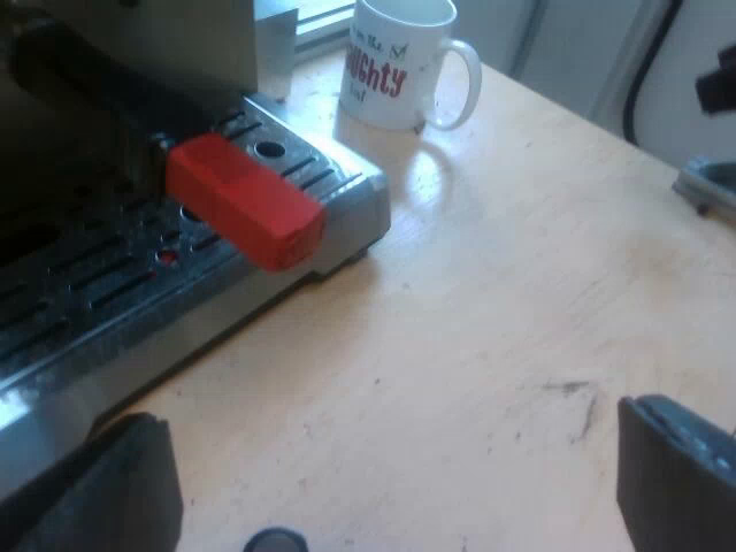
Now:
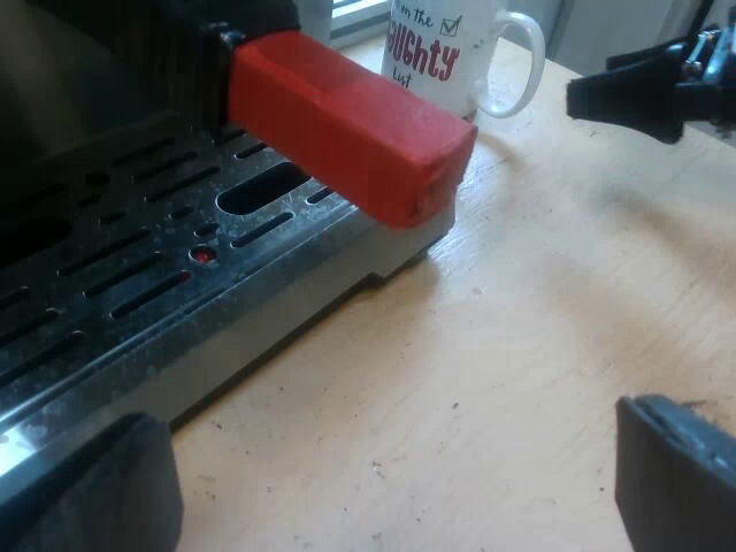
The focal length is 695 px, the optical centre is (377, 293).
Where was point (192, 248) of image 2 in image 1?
[158, 251]
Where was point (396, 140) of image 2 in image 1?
[266, 219]
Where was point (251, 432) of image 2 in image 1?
[205, 400]
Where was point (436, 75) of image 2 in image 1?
[387, 92]
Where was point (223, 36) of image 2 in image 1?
[161, 144]
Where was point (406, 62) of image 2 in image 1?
[361, 80]
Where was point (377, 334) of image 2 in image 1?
[317, 321]
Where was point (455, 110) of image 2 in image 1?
[406, 121]
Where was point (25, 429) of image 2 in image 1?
[23, 393]
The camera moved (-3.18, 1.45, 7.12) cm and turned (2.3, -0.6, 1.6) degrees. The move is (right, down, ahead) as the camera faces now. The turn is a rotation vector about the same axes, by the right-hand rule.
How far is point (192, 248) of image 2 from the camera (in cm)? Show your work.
Same point in image 1: (158, 251)
Lens distortion: small
With the camera's turn undone = (158, 251) rotated by (-2.3, 0.6, -1.6) degrees = (166, 285)
Disparity in y = 285 − 248 = 37 px
Pixels from centre = 285 − 293 = -8 px
Depth = (focal length × move down − pixels from centre × move ahead) ÷ disparity = (695 × 1.45 − (-8) × 7.12) ÷ 37 = (1007.75 − (-56.96)) ÷ 37 = 1064.71 ÷ 37 = 28.8 cm
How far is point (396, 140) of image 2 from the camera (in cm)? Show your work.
Same point in image 1: (266, 219)
Lens distortion: small
With the camera's turn undone = (266, 219) rotated by (-2.3, 0.6, -1.6) degrees = (272, 250)
Disparity in x = 272 − 396 = -124 px
Pixels from centre = 272 − 377 = -105 px
Depth = (focal length × move right − pixels from centre × move ahead) ÷ disparity = (695 × (-3.18) − (-105) × 7.12) ÷ (-124) = (-2210.1 − (-747.6)) ÷ (-124) = -1462.5 ÷ (-124) = 11.8 cm
